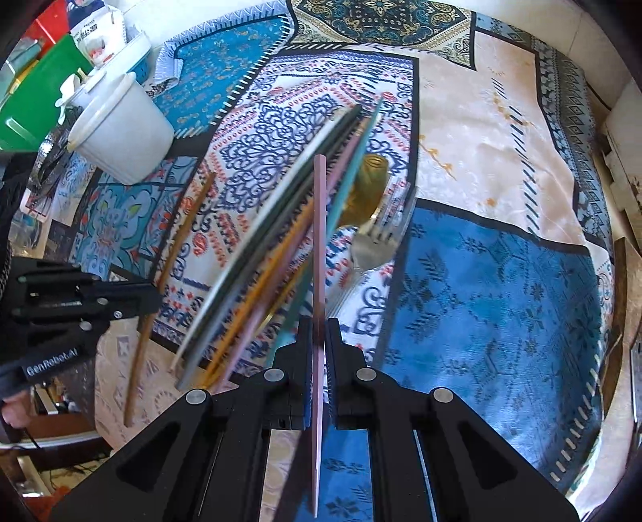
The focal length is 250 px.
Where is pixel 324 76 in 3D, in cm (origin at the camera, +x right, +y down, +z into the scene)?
(1.1, -18.5, 19.2)

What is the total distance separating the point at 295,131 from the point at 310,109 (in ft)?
0.098

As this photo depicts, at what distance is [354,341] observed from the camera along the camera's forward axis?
13.2 centimetres

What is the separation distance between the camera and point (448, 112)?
161mm

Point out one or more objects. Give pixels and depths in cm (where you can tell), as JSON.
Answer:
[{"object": "pinkish-brown chopstick", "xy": [320, 240]}, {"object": "fork", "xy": [373, 244], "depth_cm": 14.4}]

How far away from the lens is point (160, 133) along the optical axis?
0.183 m

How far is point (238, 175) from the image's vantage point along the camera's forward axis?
0.575 ft

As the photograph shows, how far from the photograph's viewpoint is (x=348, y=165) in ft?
0.489

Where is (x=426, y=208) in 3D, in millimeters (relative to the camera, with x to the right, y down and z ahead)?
(72, -37, 144)

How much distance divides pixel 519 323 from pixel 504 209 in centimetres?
7.9

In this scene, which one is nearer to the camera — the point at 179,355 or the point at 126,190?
the point at 179,355

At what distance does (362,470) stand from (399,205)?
168 mm

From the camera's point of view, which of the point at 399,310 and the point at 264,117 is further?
the point at 264,117

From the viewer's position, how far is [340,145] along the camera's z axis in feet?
0.539

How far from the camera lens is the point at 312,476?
0.109 m

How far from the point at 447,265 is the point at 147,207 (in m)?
0.247

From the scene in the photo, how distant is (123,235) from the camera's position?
0.184m

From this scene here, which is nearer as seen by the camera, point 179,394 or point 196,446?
point 196,446
